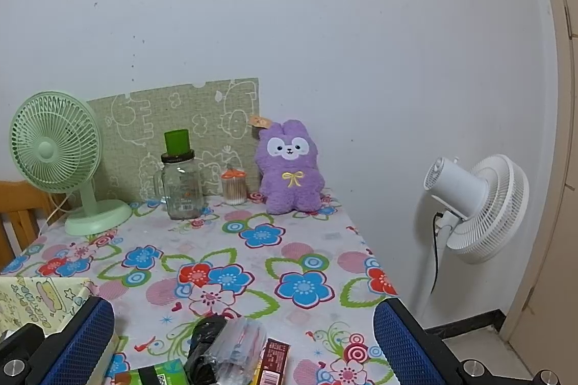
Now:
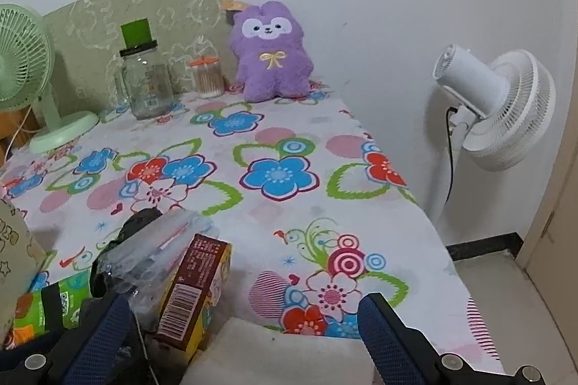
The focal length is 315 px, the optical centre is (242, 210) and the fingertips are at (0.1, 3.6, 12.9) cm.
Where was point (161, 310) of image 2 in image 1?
out of view
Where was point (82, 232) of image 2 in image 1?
[149, 323]
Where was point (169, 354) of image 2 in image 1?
out of view
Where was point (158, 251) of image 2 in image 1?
[237, 346]
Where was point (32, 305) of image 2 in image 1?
[132, 381]
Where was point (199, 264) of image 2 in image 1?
[275, 358]
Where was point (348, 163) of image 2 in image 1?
[355, 278]
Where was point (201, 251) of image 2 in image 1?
[275, 350]
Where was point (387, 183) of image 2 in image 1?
[384, 294]
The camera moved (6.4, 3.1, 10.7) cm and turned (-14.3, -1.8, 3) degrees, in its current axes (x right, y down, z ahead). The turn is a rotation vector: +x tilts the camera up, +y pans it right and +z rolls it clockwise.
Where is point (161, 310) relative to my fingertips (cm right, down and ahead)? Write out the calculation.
Same point in image 1: out of view, so can't triangulate
Estimated depth: about 14.6 cm
Right of the camera: about -4.0 cm
Down from the camera: about 4.9 cm
Offset = (right, down, depth) - fingertips = (-4.0, 4.9, 14.6) - (0.1, 3.6, 12.9) = (-4.1, 1.3, 1.7) cm
Between the fingers? maybe
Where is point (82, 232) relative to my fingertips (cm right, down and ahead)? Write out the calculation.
Same point in image 1: (149, 323)
Lens distortion: too large to triangulate
Estimated depth: about 29.7 cm
Right of the camera: about -16.7 cm
Down from the camera: about 2.2 cm
Offset = (right, down, depth) - fingertips = (-16.7, 2.2, 29.7) - (0.1, 3.6, 12.9) = (-16.8, -1.4, 16.8) cm
Between the fingers? no
